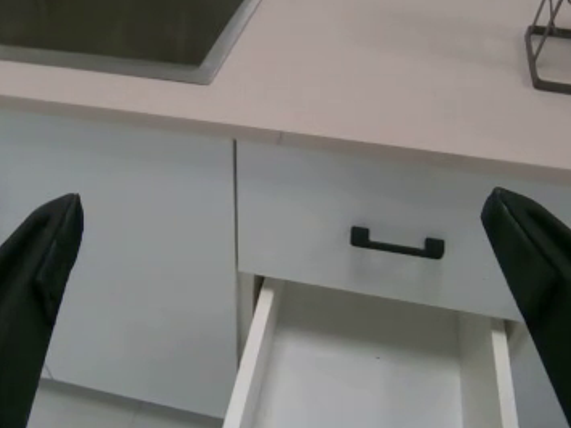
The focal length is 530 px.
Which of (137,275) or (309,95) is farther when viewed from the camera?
(137,275)

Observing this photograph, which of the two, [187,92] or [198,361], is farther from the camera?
[198,361]

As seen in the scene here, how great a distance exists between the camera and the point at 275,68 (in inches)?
24.10

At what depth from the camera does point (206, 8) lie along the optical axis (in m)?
0.892

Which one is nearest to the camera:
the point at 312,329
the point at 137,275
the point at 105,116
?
the point at 105,116

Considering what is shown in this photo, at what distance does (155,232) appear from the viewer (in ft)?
2.151

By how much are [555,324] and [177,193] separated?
0.534 meters

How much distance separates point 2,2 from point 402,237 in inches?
33.68

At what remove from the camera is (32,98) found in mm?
539

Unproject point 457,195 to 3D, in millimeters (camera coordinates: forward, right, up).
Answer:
(551, 176, 18)

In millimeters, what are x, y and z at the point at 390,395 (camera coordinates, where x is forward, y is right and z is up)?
(757, 151, -265)

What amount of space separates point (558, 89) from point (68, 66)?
1.796 feet

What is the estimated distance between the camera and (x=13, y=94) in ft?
1.787

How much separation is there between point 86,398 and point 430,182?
0.861 meters

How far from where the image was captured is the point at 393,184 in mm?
555

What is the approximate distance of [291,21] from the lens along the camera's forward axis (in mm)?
719

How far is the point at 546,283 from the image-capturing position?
10.8cm
